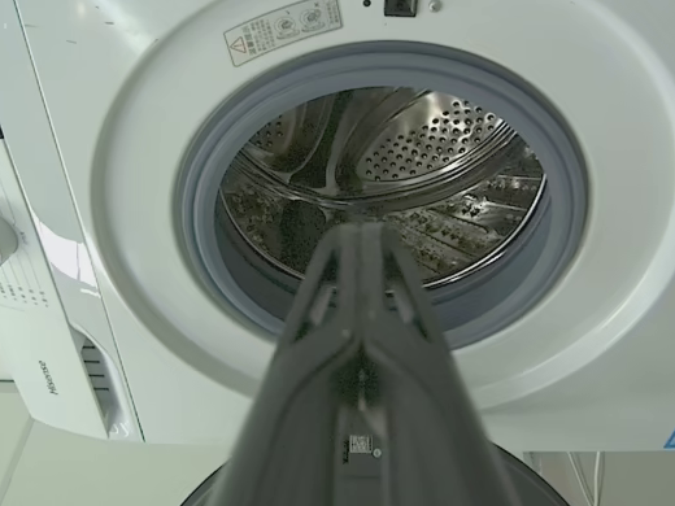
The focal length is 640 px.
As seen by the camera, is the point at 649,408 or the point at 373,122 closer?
the point at 649,408

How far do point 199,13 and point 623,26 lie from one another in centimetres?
27.7

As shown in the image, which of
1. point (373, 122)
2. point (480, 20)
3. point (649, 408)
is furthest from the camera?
point (373, 122)

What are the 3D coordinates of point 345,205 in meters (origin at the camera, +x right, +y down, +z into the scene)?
(0.011, -0.073, 0.977)

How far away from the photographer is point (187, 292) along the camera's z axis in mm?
602

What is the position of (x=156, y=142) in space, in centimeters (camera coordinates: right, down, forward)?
(-13.9, -8.5, 48.8)

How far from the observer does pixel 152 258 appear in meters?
0.57

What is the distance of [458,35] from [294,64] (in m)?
0.12

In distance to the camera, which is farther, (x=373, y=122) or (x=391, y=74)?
(x=373, y=122)

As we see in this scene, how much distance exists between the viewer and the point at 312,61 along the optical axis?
44.8 cm

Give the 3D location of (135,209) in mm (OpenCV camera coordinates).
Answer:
(-167, -36, 532)

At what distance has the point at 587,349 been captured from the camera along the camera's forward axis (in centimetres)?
63.5

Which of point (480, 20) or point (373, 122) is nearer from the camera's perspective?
point (480, 20)

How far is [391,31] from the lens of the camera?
0.43m

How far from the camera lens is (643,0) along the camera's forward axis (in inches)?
15.52

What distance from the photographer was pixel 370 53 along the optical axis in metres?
0.44

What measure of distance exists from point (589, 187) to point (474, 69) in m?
0.15

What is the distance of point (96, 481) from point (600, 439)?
1127 mm

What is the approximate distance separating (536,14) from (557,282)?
26.2 centimetres

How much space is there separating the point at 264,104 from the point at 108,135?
0.12m

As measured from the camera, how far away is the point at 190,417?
70.6cm

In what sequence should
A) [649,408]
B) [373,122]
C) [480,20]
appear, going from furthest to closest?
1. [373,122]
2. [649,408]
3. [480,20]

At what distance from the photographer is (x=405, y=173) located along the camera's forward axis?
93.9 cm
